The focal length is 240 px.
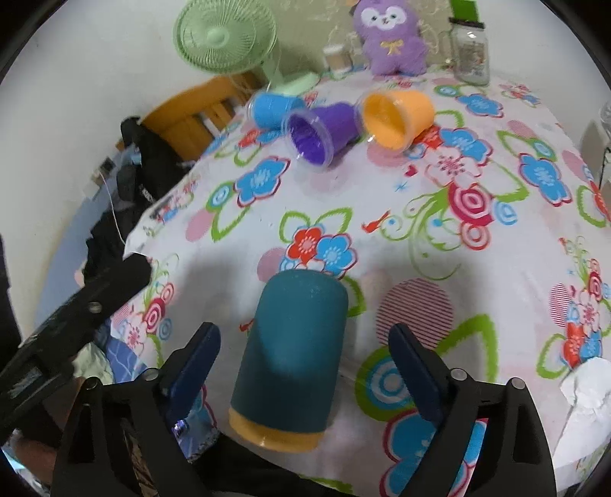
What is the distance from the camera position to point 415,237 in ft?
0.60

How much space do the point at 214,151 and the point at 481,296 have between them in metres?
0.50

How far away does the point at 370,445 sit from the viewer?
122 mm

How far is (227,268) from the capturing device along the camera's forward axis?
249 mm

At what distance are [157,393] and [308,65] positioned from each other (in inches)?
27.55

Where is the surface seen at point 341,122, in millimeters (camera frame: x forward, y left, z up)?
(229, -43, 156)

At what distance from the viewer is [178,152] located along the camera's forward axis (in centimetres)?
88.3

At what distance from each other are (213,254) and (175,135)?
0.85 m

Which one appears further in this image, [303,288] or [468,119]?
[468,119]

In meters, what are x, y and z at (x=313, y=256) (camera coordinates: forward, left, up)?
(0.214, -0.009, 0.005)

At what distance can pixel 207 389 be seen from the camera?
187 mm

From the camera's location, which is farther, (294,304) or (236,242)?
(236,242)

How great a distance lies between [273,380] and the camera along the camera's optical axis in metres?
0.12

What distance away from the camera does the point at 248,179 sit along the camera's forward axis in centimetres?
31.7

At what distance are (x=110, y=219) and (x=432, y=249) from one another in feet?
4.04

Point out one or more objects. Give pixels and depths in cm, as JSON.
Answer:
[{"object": "dark teal cup", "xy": [294, 363], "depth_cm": 12.2}]

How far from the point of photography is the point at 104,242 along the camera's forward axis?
2.795 feet

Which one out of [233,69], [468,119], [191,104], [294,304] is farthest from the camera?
[191,104]
